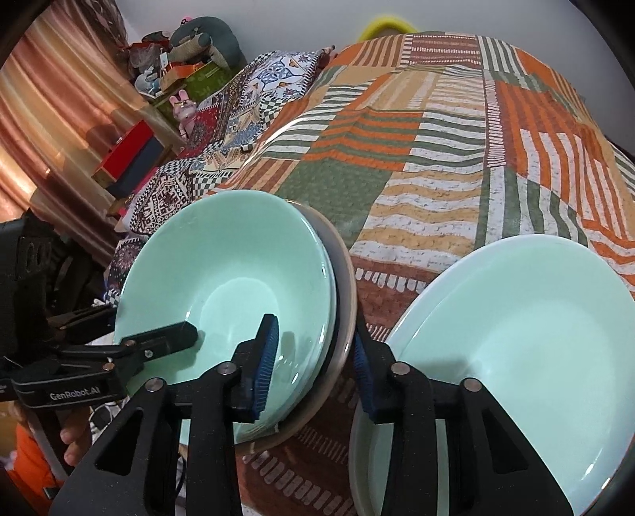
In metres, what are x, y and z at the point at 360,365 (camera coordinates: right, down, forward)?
(0.019, 0.039, 0.088)

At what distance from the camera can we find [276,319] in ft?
0.370

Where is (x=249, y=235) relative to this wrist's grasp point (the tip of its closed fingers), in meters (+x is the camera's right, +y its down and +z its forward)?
(-0.040, -0.054, 0.022)

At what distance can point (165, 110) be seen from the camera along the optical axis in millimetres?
1133

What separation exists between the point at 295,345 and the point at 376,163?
0.592 ft

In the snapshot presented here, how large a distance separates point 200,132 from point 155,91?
0.915m

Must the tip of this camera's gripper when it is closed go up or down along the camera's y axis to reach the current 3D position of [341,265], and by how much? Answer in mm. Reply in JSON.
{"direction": "up", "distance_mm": 36}

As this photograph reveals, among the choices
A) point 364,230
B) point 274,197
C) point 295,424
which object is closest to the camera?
point 295,424

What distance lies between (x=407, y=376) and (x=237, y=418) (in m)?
0.056

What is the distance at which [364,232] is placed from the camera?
0.173 meters

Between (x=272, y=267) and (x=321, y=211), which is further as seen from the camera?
(x=321, y=211)

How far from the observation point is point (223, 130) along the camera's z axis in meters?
0.634

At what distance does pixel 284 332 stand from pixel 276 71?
69.2cm

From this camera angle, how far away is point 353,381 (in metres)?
0.125

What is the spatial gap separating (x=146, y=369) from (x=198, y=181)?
0.509 metres

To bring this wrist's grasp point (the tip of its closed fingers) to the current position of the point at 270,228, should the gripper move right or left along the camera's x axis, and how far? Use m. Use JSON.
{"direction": "left", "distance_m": 0.024}

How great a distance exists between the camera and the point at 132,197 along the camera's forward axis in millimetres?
622

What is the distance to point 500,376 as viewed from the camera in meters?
0.087

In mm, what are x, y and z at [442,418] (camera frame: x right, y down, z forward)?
(44, 52, 62)

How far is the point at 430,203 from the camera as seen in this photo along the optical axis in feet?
0.529

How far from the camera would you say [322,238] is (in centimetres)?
12.5

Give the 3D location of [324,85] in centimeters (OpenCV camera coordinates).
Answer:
(3.0, -39.3, 43.7)

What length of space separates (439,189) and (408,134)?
0.325 feet

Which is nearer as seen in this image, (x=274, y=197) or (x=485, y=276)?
(x=485, y=276)

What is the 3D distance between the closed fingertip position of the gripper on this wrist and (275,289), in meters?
0.037

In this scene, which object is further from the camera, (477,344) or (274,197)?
(274,197)

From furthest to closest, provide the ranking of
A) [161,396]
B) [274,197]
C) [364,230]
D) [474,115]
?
[474,115], [364,230], [274,197], [161,396]
